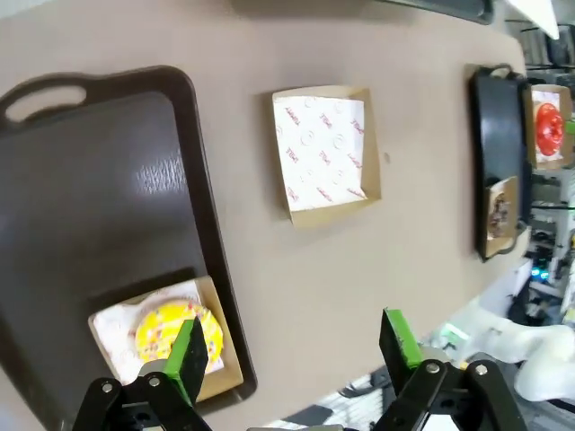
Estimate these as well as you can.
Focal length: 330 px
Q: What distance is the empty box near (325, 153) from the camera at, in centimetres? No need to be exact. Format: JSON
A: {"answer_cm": 38}
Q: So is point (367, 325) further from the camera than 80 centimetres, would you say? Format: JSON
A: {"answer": false}
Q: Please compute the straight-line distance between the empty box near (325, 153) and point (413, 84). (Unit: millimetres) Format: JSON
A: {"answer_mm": 196}
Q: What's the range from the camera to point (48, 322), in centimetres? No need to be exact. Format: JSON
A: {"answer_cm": 26}
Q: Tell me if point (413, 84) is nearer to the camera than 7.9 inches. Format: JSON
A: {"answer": false}
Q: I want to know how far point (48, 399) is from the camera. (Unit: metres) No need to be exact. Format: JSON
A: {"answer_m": 0.27}
